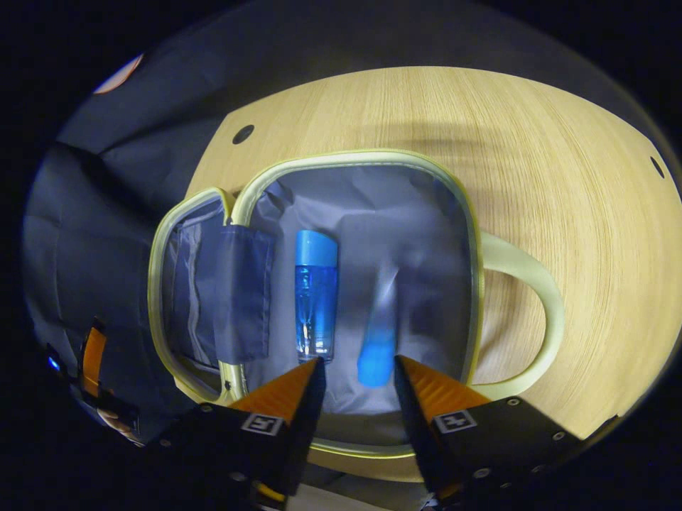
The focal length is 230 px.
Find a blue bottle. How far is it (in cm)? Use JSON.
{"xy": [315, 294], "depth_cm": 20.6}
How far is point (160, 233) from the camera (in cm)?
25.9
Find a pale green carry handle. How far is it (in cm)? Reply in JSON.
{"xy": [536, 284], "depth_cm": 13.1}
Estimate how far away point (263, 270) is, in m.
0.224
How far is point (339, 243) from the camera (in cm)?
22.8
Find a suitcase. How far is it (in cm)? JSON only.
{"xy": [352, 156], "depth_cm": 17.0}
